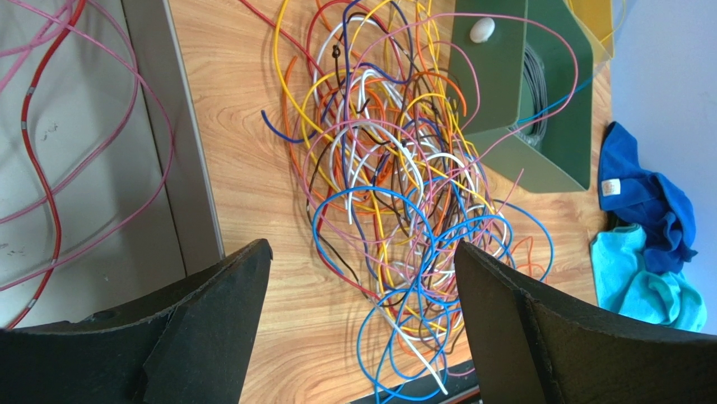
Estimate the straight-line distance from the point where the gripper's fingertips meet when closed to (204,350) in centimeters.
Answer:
7.4

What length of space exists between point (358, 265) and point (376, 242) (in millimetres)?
21

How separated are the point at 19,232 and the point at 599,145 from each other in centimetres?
73.9

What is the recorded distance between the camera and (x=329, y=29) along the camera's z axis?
0.780 feet

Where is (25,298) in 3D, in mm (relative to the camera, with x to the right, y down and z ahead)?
(-126, 34, 134)

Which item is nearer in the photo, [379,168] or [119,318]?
[119,318]

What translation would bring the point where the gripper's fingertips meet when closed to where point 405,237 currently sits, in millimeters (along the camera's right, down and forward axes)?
(32, 4, 117)

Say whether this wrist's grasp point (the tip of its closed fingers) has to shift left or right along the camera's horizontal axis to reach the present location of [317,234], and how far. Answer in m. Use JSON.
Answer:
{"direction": "left", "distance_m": 0.027}

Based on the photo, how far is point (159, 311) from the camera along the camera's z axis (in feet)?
0.25

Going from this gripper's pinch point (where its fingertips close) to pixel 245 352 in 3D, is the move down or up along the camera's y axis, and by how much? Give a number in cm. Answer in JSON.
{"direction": "down", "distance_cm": 2.9}

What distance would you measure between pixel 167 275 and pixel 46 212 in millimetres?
52

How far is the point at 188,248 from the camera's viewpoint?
164 mm

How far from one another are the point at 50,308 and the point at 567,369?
17.4 centimetres

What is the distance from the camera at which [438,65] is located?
31.9 centimetres

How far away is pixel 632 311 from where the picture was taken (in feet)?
1.86

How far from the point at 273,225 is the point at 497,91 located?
0.20 metres

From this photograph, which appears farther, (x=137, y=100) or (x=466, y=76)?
(x=466, y=76)

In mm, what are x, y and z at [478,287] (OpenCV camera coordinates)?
(37, 27, 118)

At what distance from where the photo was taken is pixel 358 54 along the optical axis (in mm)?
250

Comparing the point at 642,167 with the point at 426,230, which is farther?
the point at 642,167

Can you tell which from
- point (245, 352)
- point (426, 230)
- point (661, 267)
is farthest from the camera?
point (661, 267)

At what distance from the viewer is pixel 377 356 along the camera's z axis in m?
0.25

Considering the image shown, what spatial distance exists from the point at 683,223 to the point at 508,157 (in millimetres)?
466

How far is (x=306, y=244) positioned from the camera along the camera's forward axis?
8.63 inches

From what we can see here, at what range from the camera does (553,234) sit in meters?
0.47

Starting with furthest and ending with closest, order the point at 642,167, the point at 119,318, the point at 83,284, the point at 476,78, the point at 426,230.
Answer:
the point at 642,167
the point at 476,78
the point at 426,230
the point at 83,284
the point at 119,318

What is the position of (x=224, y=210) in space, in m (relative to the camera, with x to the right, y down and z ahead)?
(-0.072, 0.002, 0.187)
